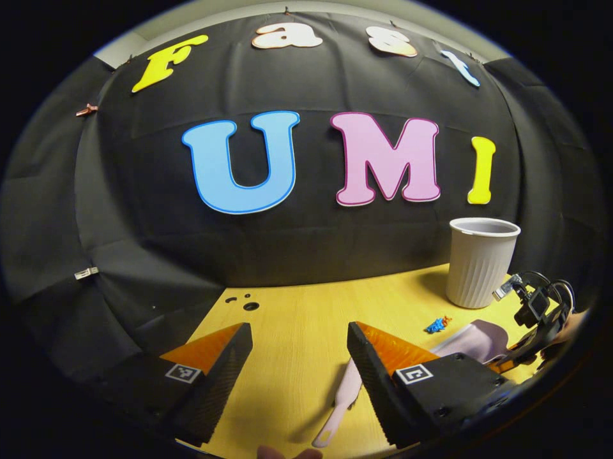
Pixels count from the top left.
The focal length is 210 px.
- Depth to the point at (227, 266), please. (in cm)
- 59.9 cm
- Which of these two is further from the camera: the point at (204, 292), the point at (457, 166)?
- The point at (204, 292)
- From the point at (204, 292), how far is the point at (332, 280)? (in cm)
- 45.7 cm
